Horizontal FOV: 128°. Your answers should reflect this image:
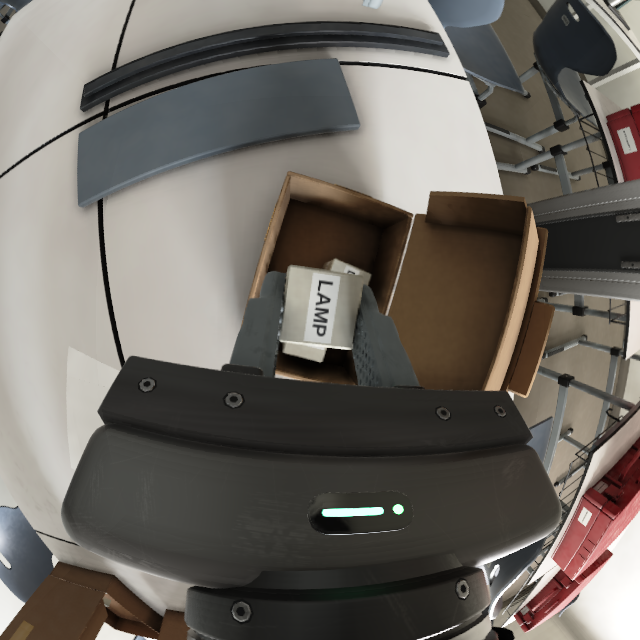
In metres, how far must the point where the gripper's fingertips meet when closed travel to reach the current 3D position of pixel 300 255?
0.138

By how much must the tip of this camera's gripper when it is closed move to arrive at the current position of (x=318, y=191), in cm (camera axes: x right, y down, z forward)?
(0.1, -9.6, 7.5)

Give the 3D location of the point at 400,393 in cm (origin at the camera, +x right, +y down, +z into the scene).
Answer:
(2.0, 1.9, 6.9)

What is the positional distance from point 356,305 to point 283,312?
0.032 metres

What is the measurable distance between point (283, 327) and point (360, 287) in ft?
0.125

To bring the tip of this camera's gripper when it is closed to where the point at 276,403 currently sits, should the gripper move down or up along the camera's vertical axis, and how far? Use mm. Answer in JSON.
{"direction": "down", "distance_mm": 32}

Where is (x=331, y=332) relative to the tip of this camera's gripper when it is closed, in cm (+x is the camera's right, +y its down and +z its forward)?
(0.7, 1.9, -2.6)

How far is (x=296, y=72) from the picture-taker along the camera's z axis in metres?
0.240

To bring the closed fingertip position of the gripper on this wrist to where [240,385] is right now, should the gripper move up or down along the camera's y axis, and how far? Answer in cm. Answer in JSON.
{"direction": "down", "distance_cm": 2.9}

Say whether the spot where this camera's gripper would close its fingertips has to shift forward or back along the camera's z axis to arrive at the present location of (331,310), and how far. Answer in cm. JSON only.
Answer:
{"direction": "back", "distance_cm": 2.7}

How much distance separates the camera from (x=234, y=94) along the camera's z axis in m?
0.236

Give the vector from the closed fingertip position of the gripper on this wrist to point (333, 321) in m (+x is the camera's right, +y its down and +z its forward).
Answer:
(0.008, 0.015, -0.026)

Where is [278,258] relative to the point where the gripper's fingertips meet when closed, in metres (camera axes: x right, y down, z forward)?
(-0.039, -0.047, 0.125)

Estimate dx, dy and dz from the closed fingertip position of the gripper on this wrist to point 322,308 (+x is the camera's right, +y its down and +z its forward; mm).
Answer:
(3, 9, -28)

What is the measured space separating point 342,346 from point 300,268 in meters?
0.039

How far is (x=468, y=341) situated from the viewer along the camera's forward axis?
0.174m

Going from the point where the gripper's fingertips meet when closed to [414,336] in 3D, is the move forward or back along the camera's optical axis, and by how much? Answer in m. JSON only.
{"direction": "forward", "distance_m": 0.053}

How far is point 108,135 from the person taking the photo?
22.2 centimetres

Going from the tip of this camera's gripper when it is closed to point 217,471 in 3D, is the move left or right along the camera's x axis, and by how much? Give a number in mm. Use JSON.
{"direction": "left", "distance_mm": 16}

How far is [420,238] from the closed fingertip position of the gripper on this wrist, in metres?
0.113
